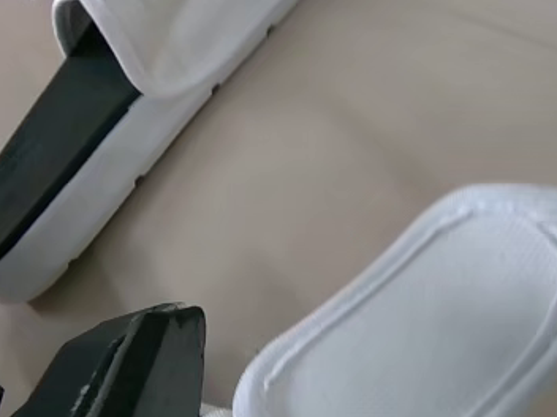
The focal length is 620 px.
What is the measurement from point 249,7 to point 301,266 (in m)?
0.117

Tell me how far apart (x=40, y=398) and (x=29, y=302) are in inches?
9.33

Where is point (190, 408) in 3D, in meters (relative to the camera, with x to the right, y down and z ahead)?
(-0.013, 0.029, 0.090)

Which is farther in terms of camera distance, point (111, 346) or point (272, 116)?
point (272, 116)

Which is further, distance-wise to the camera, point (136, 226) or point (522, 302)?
point (136, 226)

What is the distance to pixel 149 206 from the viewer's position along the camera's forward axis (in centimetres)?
26.4

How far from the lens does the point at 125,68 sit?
242 mm

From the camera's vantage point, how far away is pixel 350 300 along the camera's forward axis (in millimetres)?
146

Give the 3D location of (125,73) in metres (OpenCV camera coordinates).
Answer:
(-0.057, -0.050, 0.245)

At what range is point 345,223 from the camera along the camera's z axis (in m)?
0.195

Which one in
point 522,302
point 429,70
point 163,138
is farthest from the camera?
point 163,138

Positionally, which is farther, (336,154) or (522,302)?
(336,154)

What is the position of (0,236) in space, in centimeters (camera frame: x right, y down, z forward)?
(-11.1, 1.2, 26.1)

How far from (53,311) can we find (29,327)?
0.016 meters

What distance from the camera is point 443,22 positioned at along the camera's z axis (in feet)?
0.697

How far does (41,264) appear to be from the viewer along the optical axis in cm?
26.4

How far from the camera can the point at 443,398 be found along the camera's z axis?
0.392 ft

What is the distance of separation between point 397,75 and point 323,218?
2.25 inches

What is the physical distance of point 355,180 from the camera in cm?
20.2

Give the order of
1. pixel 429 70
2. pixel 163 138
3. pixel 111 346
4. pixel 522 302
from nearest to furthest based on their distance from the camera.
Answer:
pixel 111 346 → pixel 522 302 → pixel 429 70 → pixel 163 138

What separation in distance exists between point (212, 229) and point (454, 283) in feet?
0.386

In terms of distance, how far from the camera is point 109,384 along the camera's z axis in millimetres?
68
